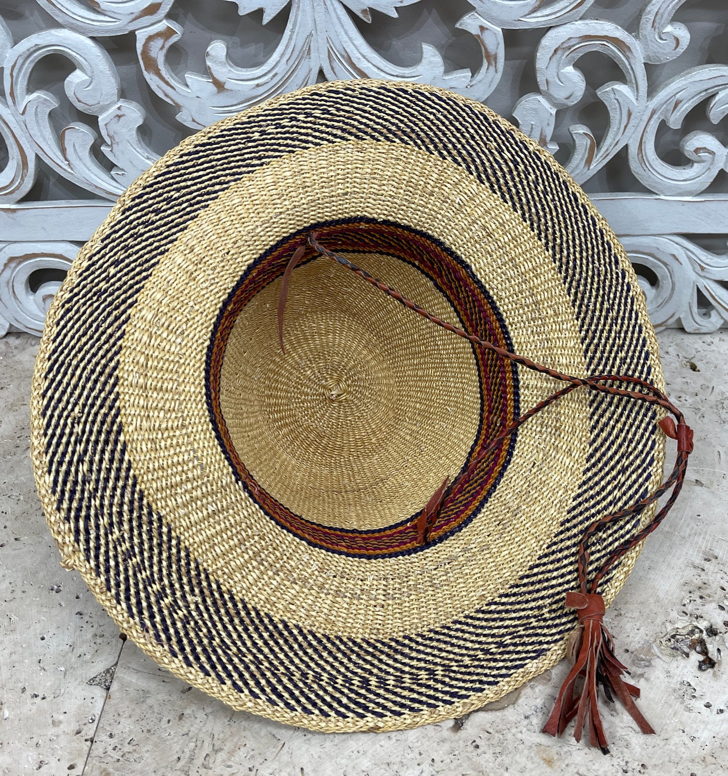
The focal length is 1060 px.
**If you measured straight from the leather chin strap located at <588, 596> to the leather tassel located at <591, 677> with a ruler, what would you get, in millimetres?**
49

